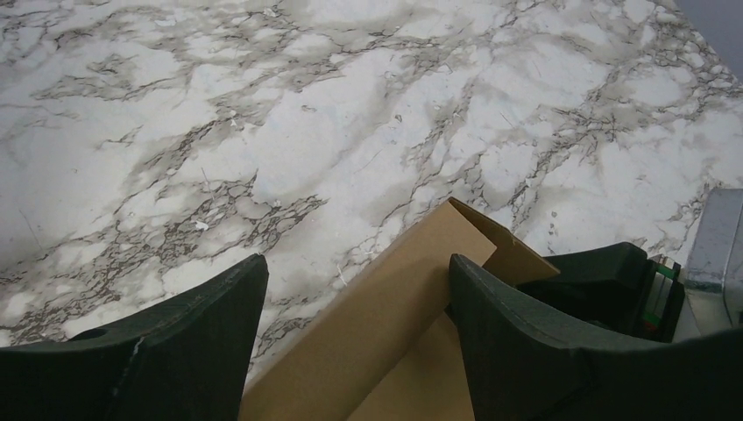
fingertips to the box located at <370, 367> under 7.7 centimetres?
Yes

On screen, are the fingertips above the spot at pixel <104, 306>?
Yes

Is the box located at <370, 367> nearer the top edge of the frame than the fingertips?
No

